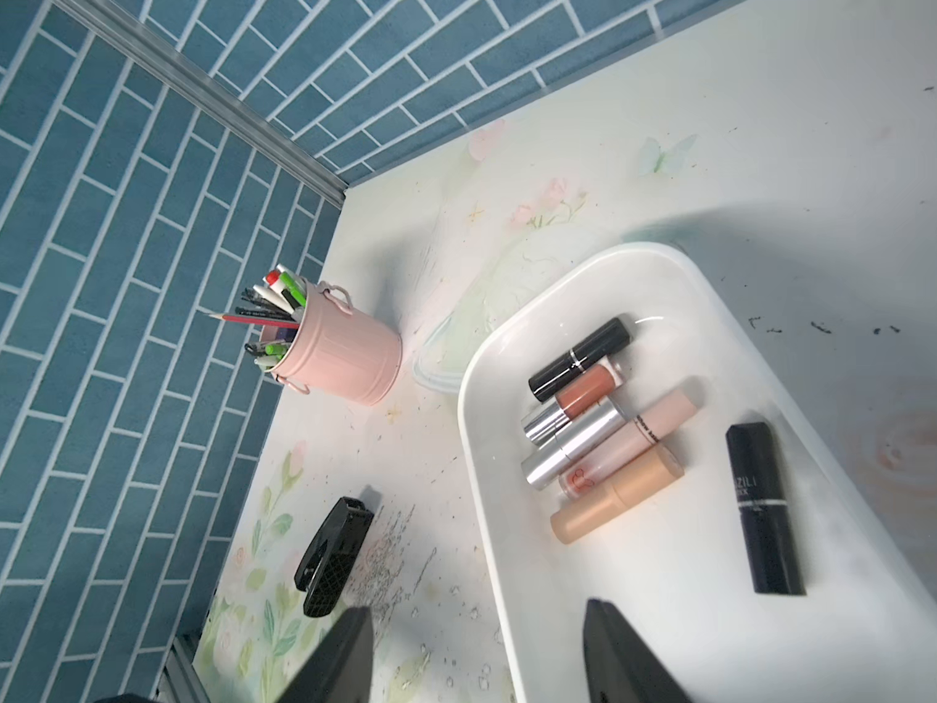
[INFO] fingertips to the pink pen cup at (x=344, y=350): 0.353 meters
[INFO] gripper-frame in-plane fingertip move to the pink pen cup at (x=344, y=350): 0.126 meters left / 0.071 meters down
